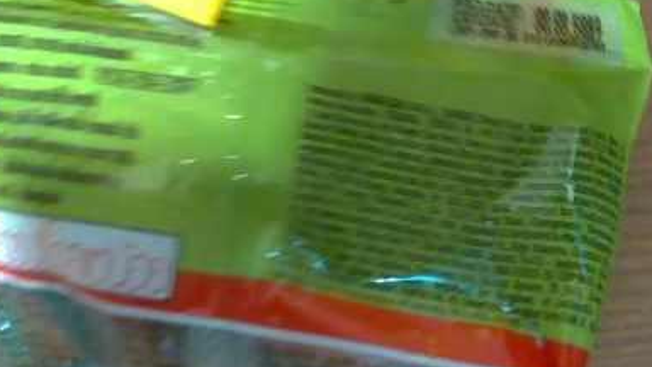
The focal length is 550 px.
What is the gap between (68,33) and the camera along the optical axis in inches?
4.16

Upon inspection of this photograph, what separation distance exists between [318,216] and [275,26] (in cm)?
4.0

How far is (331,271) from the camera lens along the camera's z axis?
100 mm

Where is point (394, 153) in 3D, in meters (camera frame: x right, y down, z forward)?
(0.013, -0.005, 0.105)

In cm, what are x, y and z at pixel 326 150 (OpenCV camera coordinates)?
(0.0, -0.6, 10.3)

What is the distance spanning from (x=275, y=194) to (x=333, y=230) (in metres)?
0.012

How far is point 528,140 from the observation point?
4.22 inches

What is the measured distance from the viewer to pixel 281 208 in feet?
0.332

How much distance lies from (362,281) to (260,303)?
0.062 feet

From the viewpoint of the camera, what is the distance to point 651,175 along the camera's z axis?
0.437 ft

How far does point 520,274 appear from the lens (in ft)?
0.332

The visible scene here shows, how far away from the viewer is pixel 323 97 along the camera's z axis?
0.106m

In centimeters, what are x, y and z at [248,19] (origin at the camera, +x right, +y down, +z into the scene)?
(-1.6, -3.2, 11.2)

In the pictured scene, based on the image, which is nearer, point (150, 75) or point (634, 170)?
point (150, 75)

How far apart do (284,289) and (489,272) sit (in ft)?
0.124

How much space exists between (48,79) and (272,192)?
0.047 metres

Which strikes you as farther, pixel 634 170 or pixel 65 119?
pixel 634 170

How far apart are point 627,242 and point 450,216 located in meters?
0.057

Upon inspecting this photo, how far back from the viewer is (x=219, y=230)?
0.101m

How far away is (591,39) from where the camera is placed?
0.118 m
